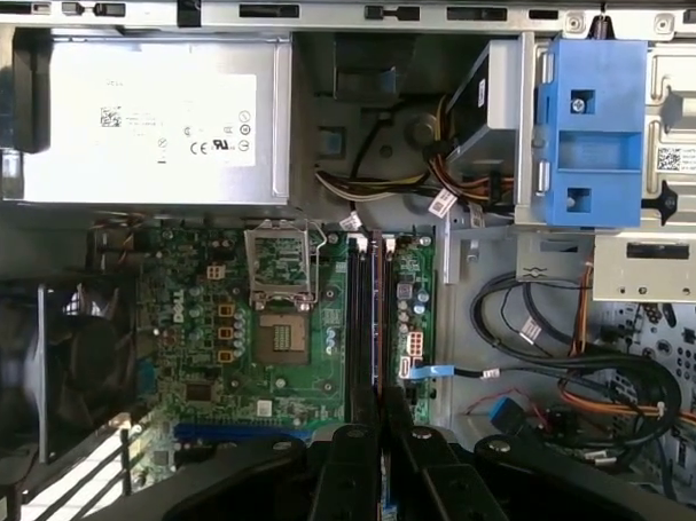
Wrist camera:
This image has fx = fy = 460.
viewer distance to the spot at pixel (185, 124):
8 inches
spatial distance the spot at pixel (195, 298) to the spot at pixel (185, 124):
7 inches
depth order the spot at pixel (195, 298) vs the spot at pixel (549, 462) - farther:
The spot at pixel (195, 298)
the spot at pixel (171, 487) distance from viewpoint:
3 inches
